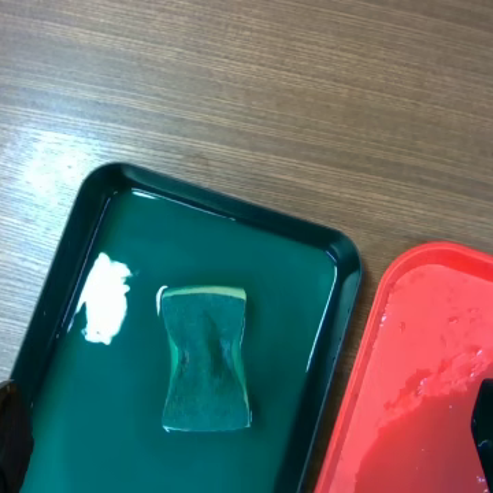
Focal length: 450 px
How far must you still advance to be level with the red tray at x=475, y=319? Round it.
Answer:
19 cm in the pointing direction.
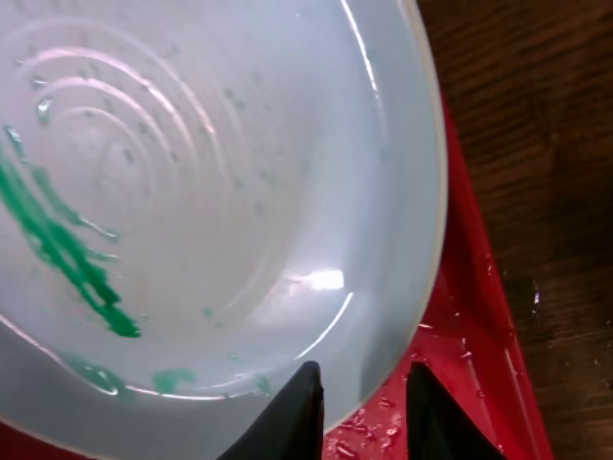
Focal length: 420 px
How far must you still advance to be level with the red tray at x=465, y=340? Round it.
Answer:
2 cm in the pointing direction.
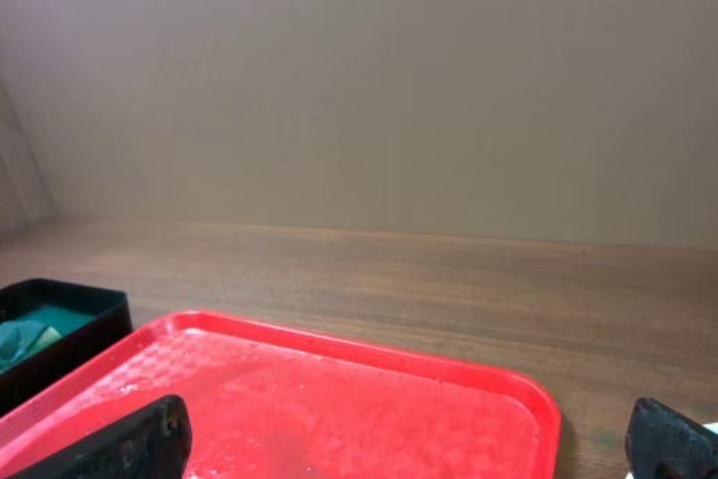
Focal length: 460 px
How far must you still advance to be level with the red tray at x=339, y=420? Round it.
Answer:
19 cm in the pointing direction.
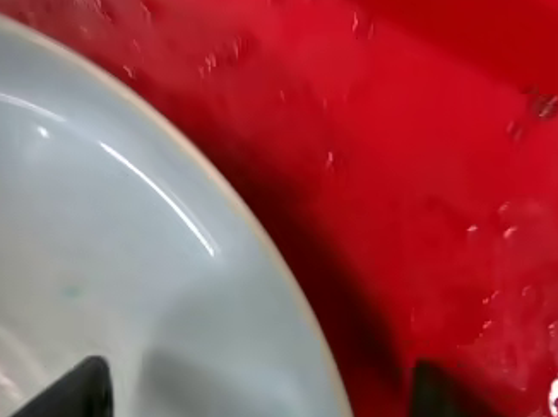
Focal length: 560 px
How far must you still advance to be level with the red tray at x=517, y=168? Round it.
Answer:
2 cm in the pointing direction.
